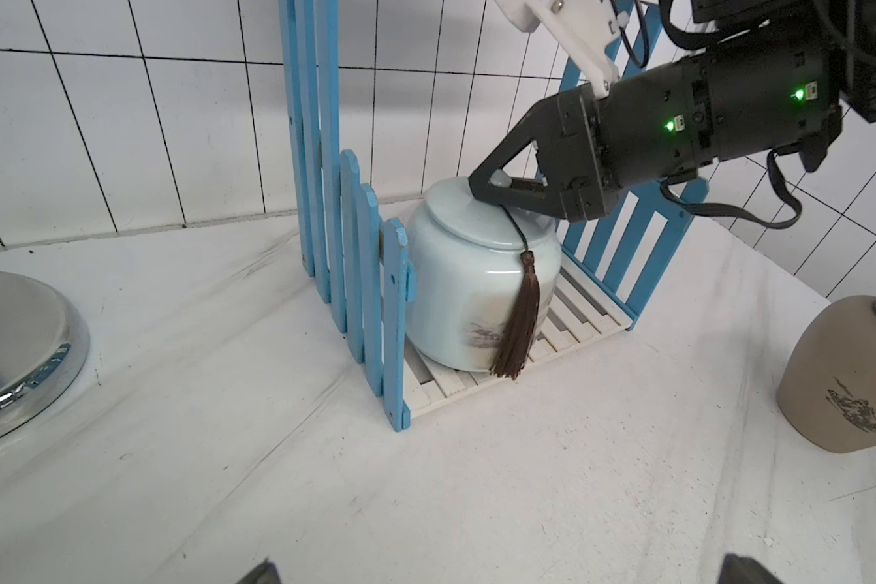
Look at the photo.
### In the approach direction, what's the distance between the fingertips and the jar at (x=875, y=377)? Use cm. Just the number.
25.3

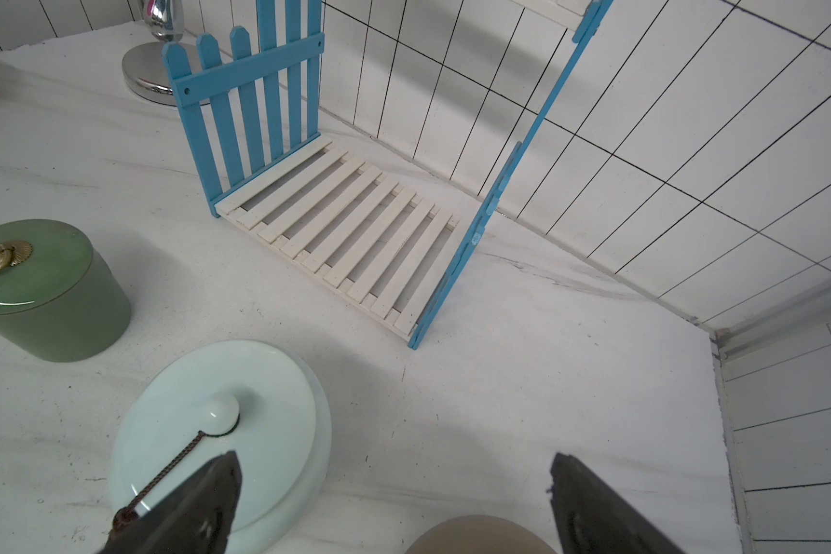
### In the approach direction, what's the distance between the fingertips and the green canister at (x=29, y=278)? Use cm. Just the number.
14.1

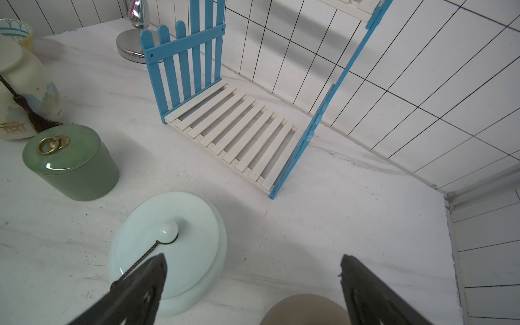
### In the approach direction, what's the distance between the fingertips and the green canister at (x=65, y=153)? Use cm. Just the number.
15.3

